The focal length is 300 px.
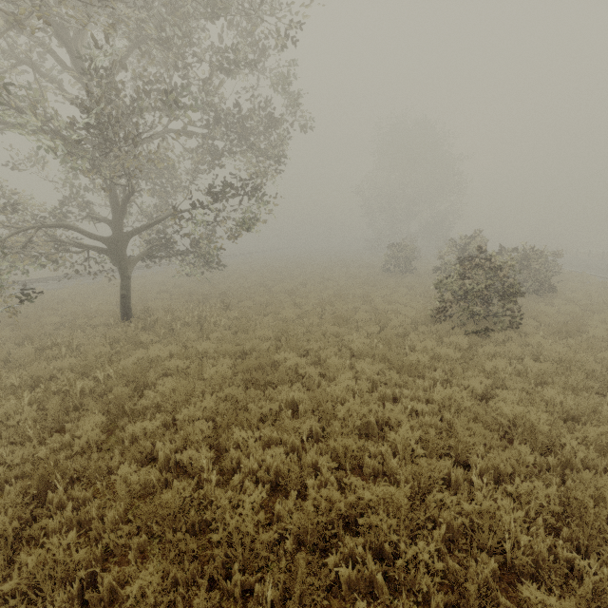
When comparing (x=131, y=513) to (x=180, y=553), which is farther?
(x=131, y=513)

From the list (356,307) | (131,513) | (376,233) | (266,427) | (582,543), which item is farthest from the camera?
(376,233)

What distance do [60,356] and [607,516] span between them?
12.3 metres

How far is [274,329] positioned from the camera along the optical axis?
11.4m

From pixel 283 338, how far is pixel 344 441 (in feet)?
18.6

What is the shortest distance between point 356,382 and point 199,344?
5.07 metres

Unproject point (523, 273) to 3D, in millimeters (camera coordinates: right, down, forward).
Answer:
(11643, -1635, 16094)

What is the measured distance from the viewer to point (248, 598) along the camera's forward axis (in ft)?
10.8

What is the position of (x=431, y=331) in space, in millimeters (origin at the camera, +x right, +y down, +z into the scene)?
(4486, 950, 10672)

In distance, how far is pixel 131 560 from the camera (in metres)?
3.54

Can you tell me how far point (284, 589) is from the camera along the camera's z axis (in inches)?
127

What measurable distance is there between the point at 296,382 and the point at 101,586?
5.17m

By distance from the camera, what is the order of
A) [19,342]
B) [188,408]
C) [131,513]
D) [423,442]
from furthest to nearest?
[19,342] → [188,408] → [423,442] → [131,513]

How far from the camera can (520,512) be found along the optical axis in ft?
11.4

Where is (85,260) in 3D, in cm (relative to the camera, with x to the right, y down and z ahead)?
(-893, -177, 1245)

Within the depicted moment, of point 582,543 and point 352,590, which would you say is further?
point 582,543

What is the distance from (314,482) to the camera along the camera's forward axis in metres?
4.52

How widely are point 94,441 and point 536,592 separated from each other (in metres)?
6.41

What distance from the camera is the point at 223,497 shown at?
395 centimetres

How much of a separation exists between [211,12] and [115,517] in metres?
12.1

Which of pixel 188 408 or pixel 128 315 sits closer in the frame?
pixel 188 408

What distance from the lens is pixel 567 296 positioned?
49.8 ft
